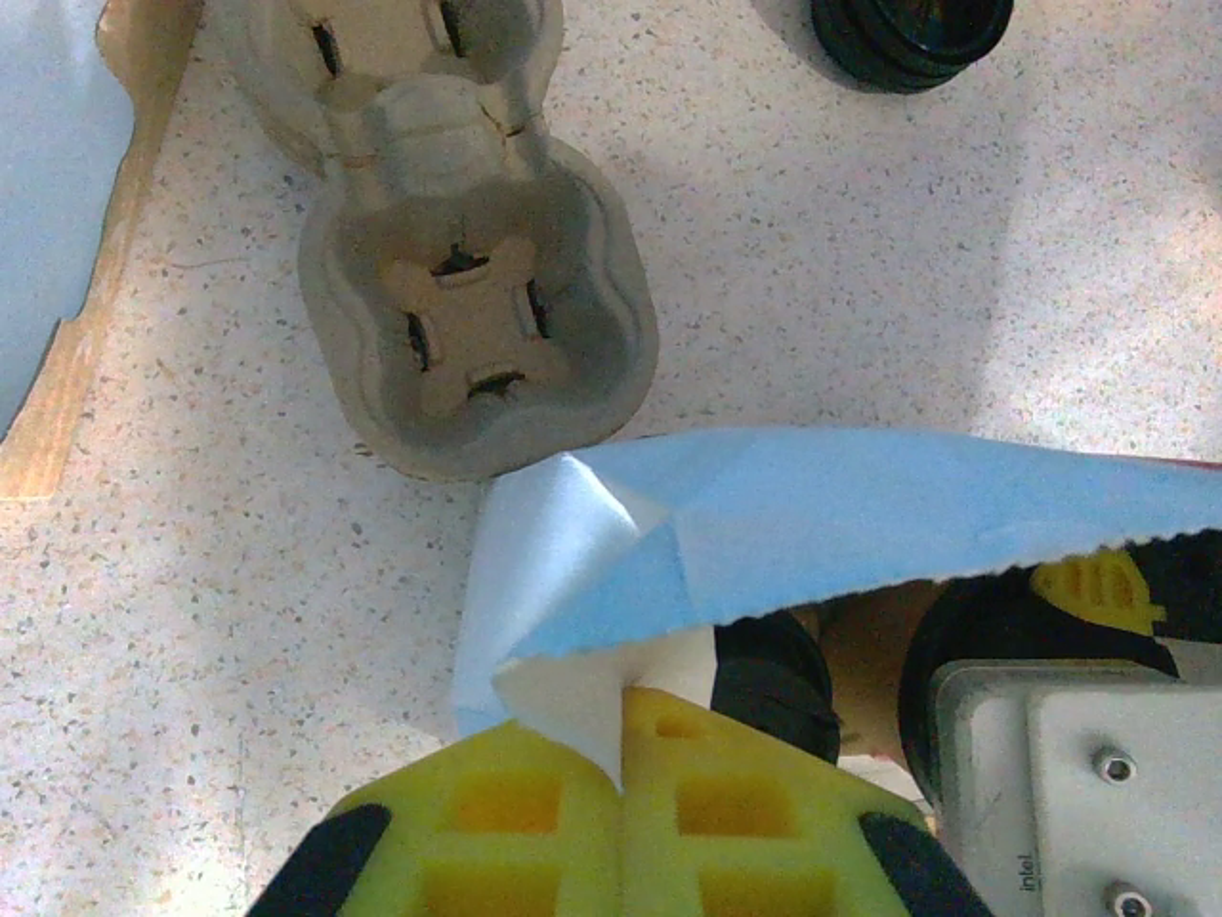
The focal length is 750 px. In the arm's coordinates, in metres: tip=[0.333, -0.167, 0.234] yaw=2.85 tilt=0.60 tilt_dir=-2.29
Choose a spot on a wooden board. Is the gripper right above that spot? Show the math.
Wooden board: pixel (146, 37)
Spot straight below the gripper: (478, 577)
Error right in the picture ≈ -0.116 m
Error up in the picture ≈ 0.186 m
Picture right, in the arm's axes = (cos(yaw), sin(yaw)) = (cos(2.85), sin(2.85)) = (-0.958, 0.287)
Picture up, in the arm's axes = (-sin(yaw), cos(yaw)) = (-0.287, -0.958)
Move = error right × picture right + error up × picture up = -0.116 × (-0.958, 0.287) + 0.186 × (-0.287, -0.958) = (0.058, -0.211) m
Goal = tip + move = (0.333, -0.167) + (0.058, -0.211) = (0.391, -0.378) m
Distance to move = √(0.058² + (-0.211)²) = 0.219 m
Lined up (within 0.02 m)? 0.219 ≥ 0.02, so no
